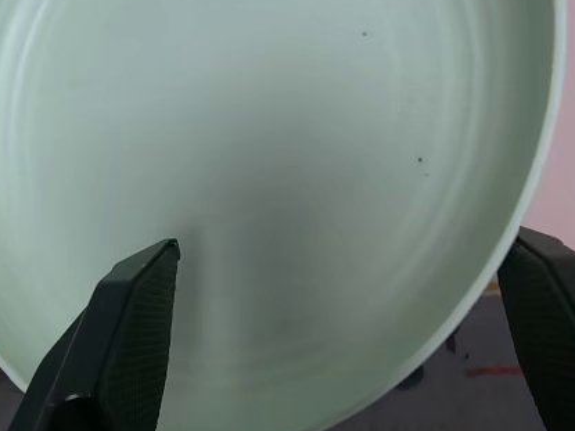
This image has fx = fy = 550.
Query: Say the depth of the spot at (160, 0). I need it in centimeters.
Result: ~18.1 cm
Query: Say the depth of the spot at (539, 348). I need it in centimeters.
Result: ~10.2 cm
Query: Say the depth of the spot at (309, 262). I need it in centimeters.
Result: ~15.6 cm
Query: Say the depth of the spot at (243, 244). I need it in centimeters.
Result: ~16.4 cm
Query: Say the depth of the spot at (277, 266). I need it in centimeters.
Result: ~15.9 cm
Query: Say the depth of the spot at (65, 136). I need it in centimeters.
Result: ~18.1 cm
